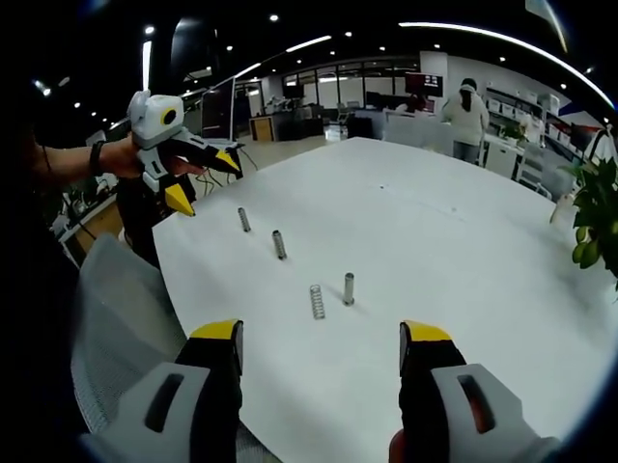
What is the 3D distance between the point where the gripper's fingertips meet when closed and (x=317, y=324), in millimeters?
144

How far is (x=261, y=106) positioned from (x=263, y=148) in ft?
6.252

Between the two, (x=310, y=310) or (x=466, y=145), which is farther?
(x=466, y=145)

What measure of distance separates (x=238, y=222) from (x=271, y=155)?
372.5 centimetres

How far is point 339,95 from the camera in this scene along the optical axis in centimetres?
487.0

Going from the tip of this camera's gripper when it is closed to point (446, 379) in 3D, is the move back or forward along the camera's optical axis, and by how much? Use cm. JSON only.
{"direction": "back", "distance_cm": 8.1}

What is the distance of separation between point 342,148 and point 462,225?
2.394ft

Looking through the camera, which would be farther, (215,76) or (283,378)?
(215,76)

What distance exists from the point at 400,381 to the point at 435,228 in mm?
326

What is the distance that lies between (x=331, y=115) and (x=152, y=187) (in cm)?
583.6

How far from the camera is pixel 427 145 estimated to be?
108.3cm

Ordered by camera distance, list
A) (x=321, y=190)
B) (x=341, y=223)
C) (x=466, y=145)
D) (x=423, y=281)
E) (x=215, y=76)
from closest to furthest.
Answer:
(x=423, y=281), (x=341, y=223), (x=321, y=190), (x=466, y=145), (x=215, y=76)

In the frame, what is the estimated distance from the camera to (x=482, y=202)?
468 mm

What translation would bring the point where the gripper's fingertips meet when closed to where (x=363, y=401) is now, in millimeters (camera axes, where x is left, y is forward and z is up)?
(-48, 42, -123)

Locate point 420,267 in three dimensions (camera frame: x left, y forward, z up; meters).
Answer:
(-0.177, 0.315, -0.055)

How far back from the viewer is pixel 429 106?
236.1 centimetres

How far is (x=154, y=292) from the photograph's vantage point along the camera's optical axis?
0.307m

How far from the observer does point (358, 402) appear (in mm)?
167

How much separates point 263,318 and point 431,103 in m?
3.502

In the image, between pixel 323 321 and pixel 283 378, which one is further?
pixel 323 321

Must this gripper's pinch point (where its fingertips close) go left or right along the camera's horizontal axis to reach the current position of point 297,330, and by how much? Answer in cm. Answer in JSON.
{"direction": "left", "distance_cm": 2.9}

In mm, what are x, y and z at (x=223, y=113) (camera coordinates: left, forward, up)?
(320, 558, 421)

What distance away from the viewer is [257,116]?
475.9cm

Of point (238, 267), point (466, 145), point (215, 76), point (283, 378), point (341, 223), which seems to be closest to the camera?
point (283, 378)

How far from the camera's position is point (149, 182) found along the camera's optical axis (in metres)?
0.191

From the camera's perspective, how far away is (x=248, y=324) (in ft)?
0.859

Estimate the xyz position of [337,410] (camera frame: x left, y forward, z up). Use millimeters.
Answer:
(-23, 162, -192)
